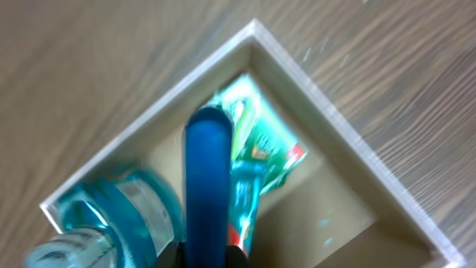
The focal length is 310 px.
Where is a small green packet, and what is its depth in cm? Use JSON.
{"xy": [264, 142], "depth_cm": 25.8}
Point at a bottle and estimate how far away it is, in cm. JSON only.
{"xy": [120, 214], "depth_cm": 17.7}
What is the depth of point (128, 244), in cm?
16.7
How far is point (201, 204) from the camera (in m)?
0.072
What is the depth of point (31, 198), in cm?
32.1
